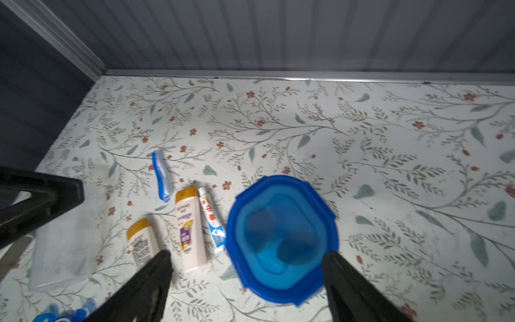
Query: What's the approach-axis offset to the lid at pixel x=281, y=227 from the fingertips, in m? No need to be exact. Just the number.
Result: 0.04
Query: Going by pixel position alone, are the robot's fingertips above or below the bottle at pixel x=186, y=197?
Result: below
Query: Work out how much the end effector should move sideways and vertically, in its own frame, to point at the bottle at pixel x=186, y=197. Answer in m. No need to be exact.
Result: left 0.11, down 0.11
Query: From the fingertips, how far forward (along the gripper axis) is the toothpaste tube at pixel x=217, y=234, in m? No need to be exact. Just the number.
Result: 0.14
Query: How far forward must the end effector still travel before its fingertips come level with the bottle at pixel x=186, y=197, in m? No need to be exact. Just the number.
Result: 0.18
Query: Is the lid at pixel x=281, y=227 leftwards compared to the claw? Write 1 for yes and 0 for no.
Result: 0
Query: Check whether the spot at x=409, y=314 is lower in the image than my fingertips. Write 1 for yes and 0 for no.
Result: 1
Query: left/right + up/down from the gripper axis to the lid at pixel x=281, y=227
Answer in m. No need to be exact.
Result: right 0.02, down 0.02
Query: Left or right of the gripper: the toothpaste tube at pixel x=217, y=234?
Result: left
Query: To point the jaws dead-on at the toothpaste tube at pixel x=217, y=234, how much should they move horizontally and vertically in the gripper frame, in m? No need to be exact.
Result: left 0.05, down 0.14
